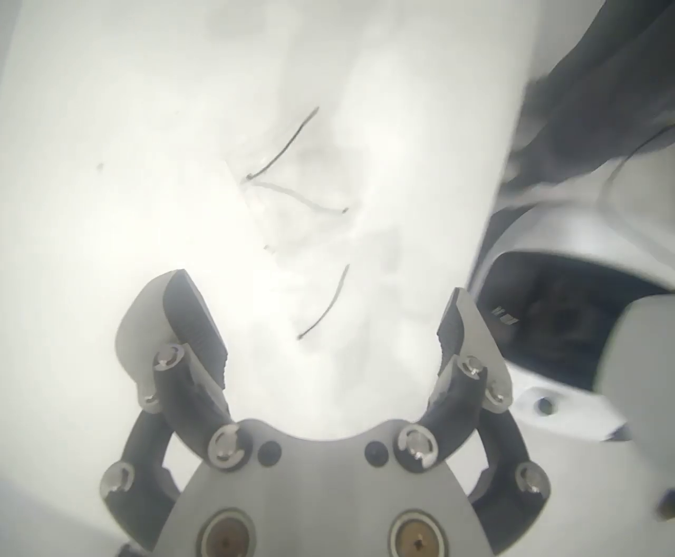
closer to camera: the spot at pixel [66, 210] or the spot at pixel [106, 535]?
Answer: The spot at pixel [66, 210].
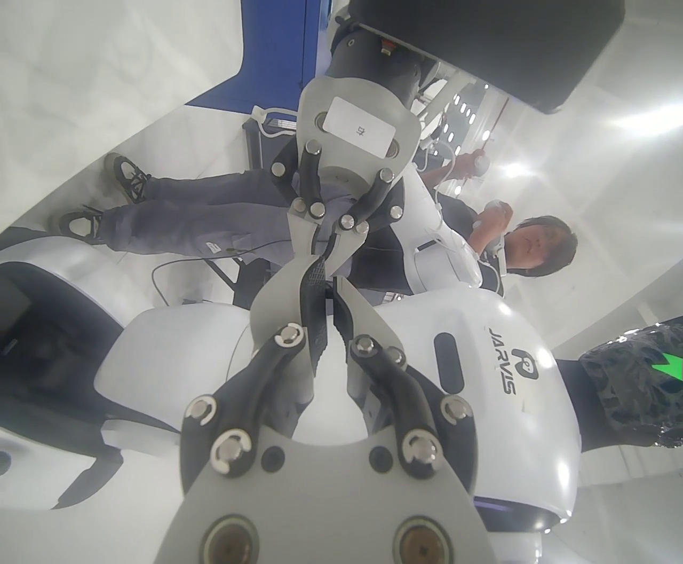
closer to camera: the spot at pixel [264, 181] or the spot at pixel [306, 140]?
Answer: The spot at pixel [306, 140].
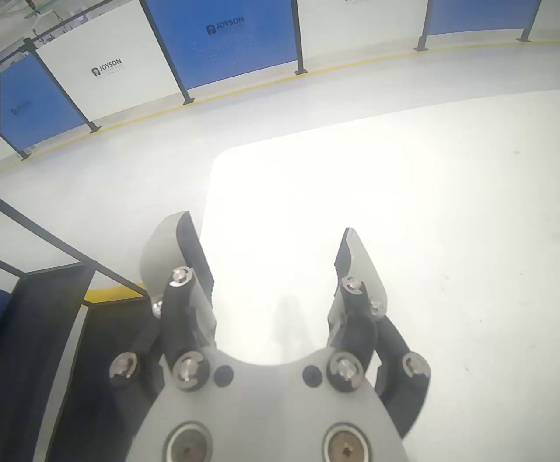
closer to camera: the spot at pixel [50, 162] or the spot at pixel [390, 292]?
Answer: The spot at pixel [390, 292].
